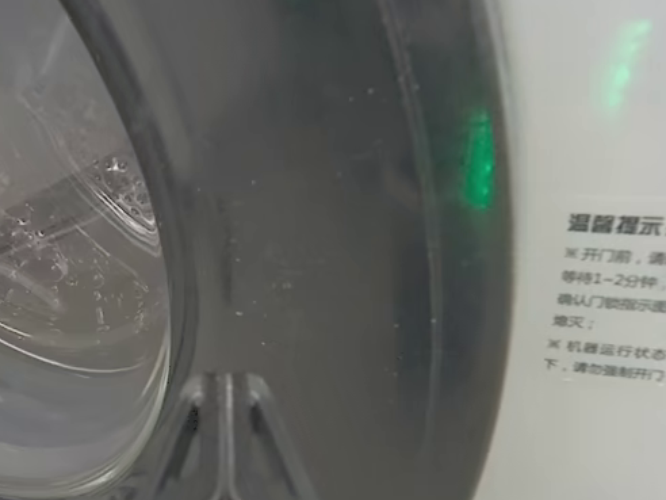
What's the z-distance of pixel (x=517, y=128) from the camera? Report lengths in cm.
It's 16.8 cm away.
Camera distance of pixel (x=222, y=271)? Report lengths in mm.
Approximately 174 mm.
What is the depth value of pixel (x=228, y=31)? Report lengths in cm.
Looks like 15.4 cm.
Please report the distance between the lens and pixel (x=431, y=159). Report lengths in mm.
About 157 mm from the camera.
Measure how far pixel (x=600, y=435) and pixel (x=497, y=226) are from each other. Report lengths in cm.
I'd say 7.1 cm.
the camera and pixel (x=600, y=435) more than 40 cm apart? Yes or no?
No
